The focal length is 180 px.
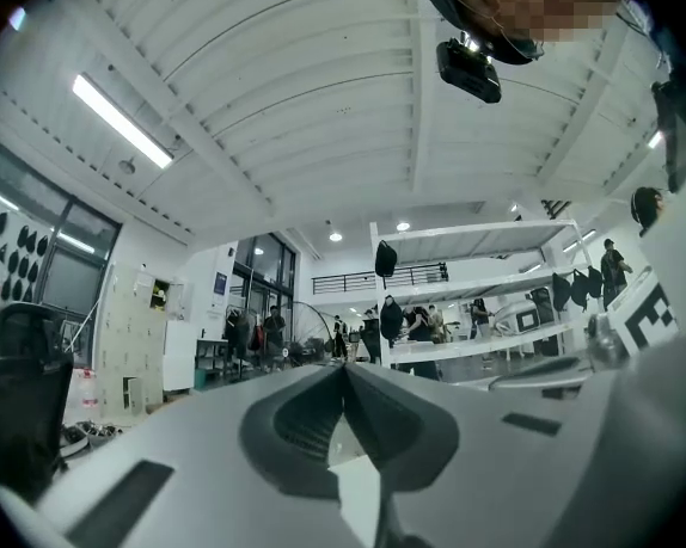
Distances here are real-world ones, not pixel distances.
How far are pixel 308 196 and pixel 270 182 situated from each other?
0.521 metres

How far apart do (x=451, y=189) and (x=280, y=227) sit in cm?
233.8

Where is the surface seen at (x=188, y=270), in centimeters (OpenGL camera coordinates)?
(-287.5, 8.2, -275.2)

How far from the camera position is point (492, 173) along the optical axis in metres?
1.782

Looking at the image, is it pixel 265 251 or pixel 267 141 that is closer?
pixel 267 141

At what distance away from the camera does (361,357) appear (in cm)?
280.7

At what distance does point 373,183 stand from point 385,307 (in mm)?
1676

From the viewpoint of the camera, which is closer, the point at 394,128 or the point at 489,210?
the point at 394,128

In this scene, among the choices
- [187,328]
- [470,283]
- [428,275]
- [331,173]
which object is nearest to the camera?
[470,283]

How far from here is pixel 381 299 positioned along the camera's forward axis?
115.1 cm

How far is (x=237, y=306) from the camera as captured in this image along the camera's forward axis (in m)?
4.065

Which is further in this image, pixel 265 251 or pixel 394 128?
pixel 265 251

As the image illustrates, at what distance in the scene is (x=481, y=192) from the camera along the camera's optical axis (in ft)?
6.162

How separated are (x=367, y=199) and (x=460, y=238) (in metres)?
1.228

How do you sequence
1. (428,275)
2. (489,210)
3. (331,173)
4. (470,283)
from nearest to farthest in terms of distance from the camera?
(470,283), (331,173), (489,210), (428,275)

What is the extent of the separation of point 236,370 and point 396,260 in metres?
4.095

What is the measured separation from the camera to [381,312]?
3.497 feet

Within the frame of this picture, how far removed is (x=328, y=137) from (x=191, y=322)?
10.434 feet

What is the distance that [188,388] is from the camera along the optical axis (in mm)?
1952

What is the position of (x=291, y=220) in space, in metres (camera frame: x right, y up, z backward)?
(-0.701, 0.731, -2.340)

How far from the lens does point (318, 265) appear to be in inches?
337.73

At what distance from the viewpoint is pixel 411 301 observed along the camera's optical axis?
1512 mm

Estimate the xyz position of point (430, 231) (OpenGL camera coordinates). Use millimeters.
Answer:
(649, 321, -1244)
